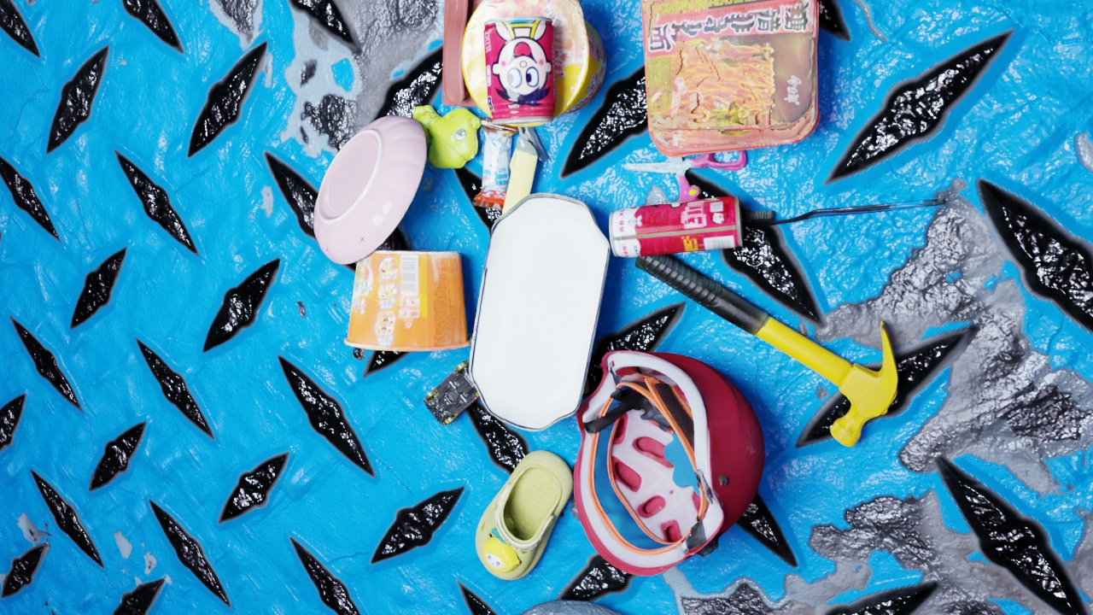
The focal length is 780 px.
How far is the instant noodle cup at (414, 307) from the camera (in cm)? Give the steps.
Edges: (351, 301), (464, 301)
True size ~ 13.5 cm
Size in the image = 464 - 351 = 113 px
Depth = focal length * true size / size in the image = 780 * 13.5 / 113 = 93.2 cm
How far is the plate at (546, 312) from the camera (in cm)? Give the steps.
Edges: (559, 194), (515, 428)
True size ~ 26.8 cm
Size in the image = sqrt((559 - 515)**2 + (428 - 194)**2) = 238 px
Depth = focal length * true size / size in the image = 780 * 26.8 / 238 = 87.8 cm
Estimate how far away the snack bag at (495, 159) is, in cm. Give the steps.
Edges: (499, 124), (485, 207)
True size ~ 9.8 cm
Size in the image = sqrt((499 - 485)**2 + (207 - 124)**2) = 84 px
Depth = focal length * true size / size in the image = 780 * 9.8 / 84 = 91.0 cm
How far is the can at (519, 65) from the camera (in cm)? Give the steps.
Edges: (518, 18), (521, 125)
True size ~ 10.2 cm
Size in the image = sqrt((521 - 518)**2 + (125 - 18)**2) = 107 px
Depth = focal length * true size / size in the image = 780 * 10.2 / 107 = 74.4 cm
